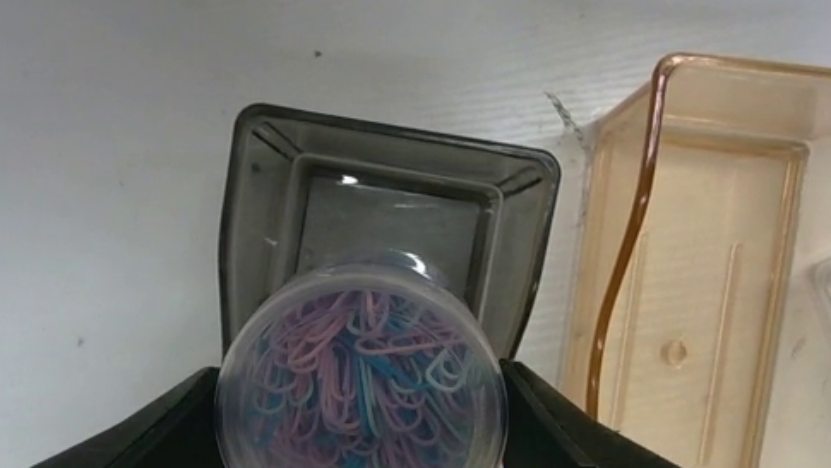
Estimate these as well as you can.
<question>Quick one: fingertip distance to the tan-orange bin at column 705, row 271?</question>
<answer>13.7 cm</answer>
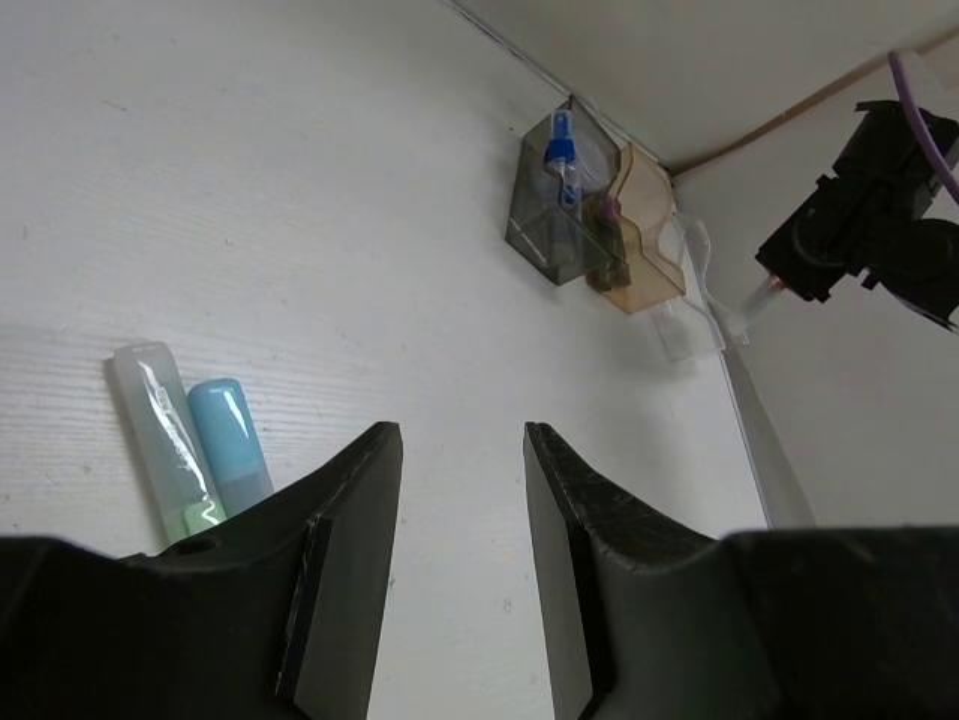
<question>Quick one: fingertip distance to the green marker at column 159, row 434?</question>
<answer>16.3 cm</answer>
